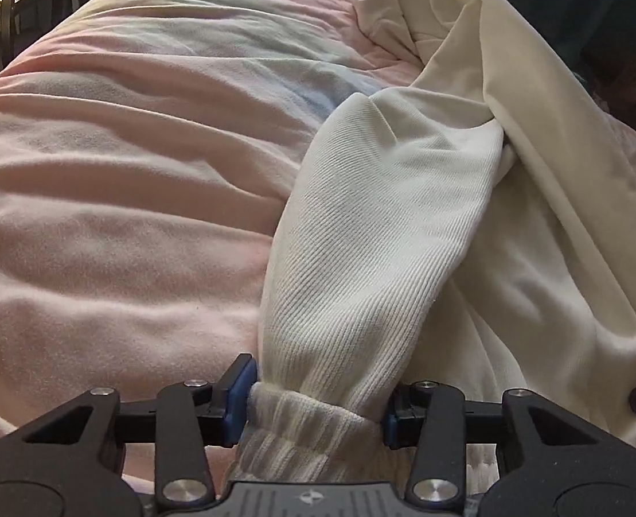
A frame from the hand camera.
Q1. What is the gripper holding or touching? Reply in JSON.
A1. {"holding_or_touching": "ribbed end of a cream garment"}

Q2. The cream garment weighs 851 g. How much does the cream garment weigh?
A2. The cream garment weighs 851 g.

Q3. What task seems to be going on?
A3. Handling or folding clothes

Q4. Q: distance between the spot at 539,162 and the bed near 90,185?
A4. 0.322 meters

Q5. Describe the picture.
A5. A dark two-jawed gripper is at the ribbed end of a cream-coloured garment lying on soft pink bedding.

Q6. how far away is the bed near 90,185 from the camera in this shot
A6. 0.202 meters

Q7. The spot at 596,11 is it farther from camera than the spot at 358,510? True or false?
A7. true

